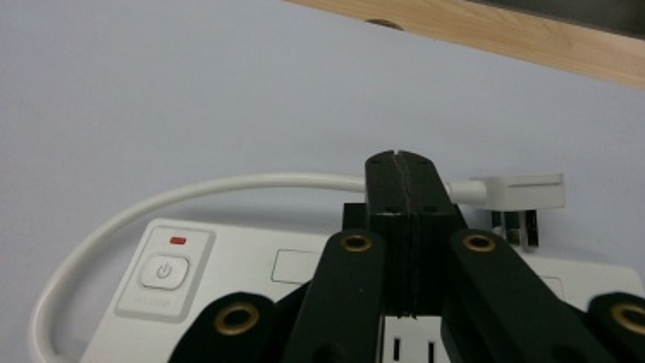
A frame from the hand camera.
From one end to the other, the power button is roughly 1.9 cm.
The width of the power button is 1.2 cm.
The depth at the power strip at x=198, y=260 is 15.5 cm.
